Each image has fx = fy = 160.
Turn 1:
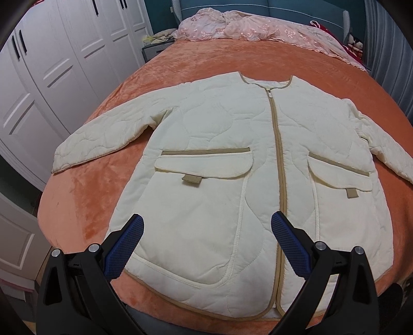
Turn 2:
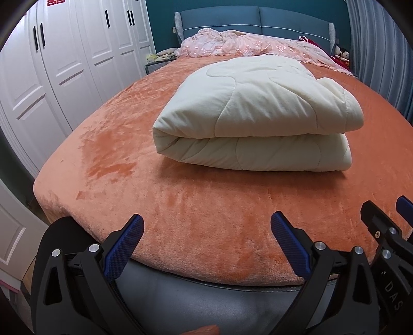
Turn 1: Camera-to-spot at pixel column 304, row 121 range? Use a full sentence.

Relative to the camera, the spot at pixel column 304, row 121 sits at a depth of 27.9 centimeters.

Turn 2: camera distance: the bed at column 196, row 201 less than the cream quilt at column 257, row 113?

No

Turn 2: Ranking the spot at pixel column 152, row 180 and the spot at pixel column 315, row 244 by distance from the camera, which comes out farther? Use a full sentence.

From the camera's viewpoint, the farther of the spot at pixel column 152, row 180 and the spot at pixel column 315, row 244 is the spot at pixel column 152, row 180.

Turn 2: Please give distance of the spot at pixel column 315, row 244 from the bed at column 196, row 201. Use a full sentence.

The 3D distance between the spot at pixel column 315, row 244 and the bed at column 196, row 201 comes to 13.5 centimeters.

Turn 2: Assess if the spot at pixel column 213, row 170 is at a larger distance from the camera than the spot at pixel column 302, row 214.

Yes

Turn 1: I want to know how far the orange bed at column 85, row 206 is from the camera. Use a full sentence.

From where the picture was taken, the orange bed at column 85, row 206 is about 25.3 centimeters away.

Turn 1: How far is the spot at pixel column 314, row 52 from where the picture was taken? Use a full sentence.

The spot at pixel column 314, row 52 sits 73.8 centimeters from the camera.

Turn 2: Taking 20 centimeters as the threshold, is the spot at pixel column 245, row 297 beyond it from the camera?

No

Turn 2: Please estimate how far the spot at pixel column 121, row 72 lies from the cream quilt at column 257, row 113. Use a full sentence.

The estimated distance from the cream quilt at column 257, row 113 to the spot at pixel column 121, row 72 is 168.5 centimeters.

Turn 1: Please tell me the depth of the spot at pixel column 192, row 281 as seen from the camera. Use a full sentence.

From where the picture was taken, the spot at pixel column 192, row 281 is about 15.2 centimeters away.

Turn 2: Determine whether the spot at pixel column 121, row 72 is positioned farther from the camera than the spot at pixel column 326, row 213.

Yes

